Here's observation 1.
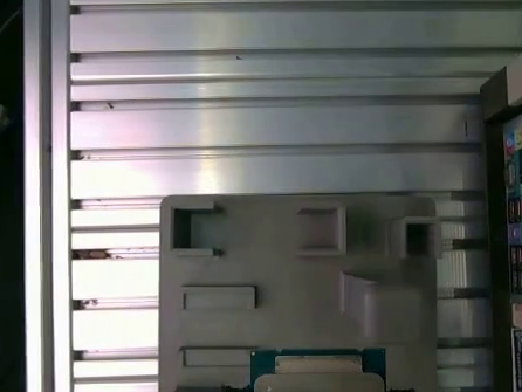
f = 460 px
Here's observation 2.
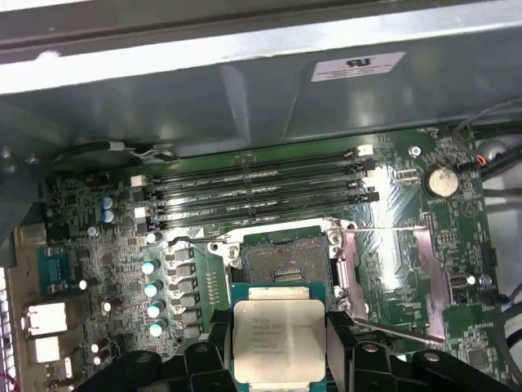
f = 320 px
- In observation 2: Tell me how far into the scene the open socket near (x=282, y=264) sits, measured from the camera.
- The camera depth at the open socket near (x=282, y=264) is 8.6 in.
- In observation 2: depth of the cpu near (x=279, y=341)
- The image puts the cpu near (x=279, y=341) at a depth of 5.7 in.
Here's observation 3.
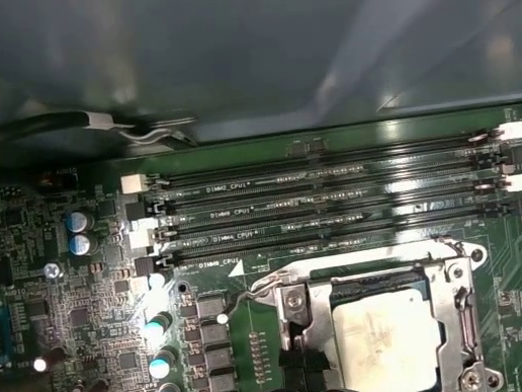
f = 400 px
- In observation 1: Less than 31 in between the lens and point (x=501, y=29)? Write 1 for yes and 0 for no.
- 1
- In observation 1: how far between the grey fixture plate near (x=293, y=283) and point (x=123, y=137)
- The 3D distance between the grey fixture plate near (x=293, y=283) and point (x=123, y=137) comes to 7.1 in.
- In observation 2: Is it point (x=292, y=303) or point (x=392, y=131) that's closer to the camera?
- Out of point (x=292, y=303) and point (x=392, y=131), closest to the camera is point (x=292, y=303).
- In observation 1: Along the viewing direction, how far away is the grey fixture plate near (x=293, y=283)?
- Along the camera's viewing axis, the grey fixture plate near (x=293, y=283) is 14.1 in out.
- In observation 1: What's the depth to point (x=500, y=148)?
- Point (x=500, y=148) appears at a camera distance of 13.8 in.
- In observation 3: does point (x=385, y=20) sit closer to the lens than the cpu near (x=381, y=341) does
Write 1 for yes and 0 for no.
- 1
